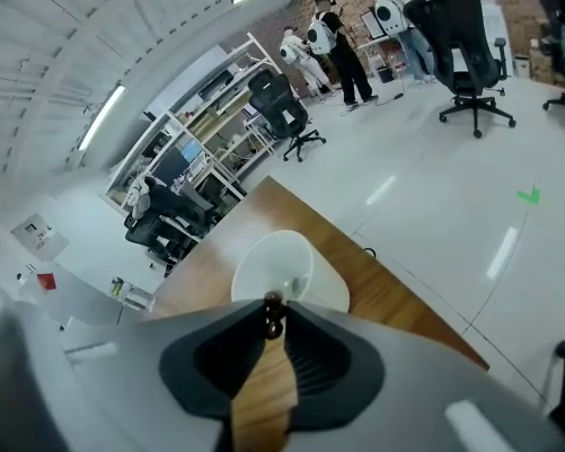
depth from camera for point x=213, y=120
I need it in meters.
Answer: 2.227 m
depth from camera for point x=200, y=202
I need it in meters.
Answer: 1.709 m
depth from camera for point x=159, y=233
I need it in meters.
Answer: 1.905 m
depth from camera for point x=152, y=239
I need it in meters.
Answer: 1.890 m
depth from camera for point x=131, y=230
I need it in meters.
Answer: 1.626 m
